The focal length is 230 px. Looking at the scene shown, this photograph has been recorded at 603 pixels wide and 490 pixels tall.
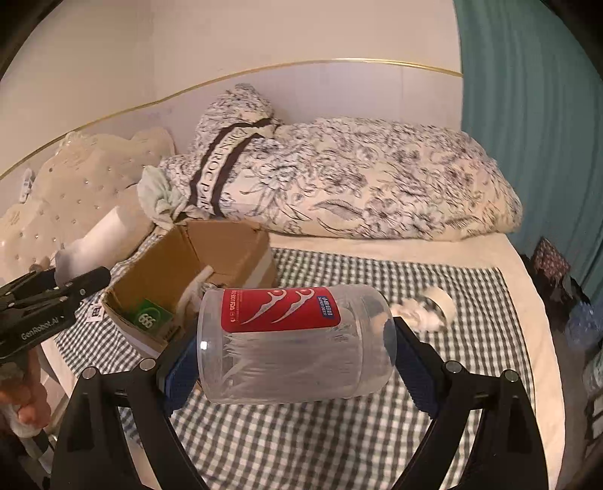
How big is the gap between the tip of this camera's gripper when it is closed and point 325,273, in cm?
39.3

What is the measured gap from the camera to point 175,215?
773mm

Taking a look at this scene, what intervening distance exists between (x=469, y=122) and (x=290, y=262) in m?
1.197

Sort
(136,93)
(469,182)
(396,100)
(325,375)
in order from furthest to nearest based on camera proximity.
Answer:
(136,93) → (396,100) → (469,182) → (325,375)

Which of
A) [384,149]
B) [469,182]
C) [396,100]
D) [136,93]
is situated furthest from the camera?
[136,93]

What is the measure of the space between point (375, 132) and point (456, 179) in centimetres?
31.7

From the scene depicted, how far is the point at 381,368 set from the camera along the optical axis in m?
0.092

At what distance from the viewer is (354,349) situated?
0.302ft

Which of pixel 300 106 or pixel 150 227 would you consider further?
pixel 300 106

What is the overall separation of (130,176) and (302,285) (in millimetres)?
1451

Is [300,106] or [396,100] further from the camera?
[300,106]

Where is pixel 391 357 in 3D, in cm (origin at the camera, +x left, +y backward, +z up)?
(-4.1, -9.3, -4.8)

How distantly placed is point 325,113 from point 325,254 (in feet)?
3.030

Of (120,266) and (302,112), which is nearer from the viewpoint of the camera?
(120,266)

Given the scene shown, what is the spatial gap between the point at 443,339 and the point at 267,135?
0.849 metres

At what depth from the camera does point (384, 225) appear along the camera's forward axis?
1.827ft

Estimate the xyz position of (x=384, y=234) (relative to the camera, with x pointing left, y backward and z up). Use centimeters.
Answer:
(-21.2, -56.9, 4.9)

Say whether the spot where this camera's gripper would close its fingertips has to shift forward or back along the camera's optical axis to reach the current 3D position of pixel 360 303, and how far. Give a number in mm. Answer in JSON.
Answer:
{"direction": "back", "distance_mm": 25}

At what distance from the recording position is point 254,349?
88 millimetres

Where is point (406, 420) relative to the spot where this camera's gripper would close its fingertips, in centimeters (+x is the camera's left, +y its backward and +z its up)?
(-14.9, -11.4, -20.2)

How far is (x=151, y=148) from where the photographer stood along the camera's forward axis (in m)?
1.302

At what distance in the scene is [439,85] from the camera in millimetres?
780

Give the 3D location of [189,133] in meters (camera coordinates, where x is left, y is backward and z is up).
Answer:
(0.824, -1.412, 0.883)

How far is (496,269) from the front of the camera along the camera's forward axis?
41.0 cm

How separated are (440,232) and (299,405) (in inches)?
21.06

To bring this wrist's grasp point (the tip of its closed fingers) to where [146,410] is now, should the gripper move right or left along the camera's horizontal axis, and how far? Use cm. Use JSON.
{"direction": "left", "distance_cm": 4.9}

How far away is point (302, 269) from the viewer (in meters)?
0.532
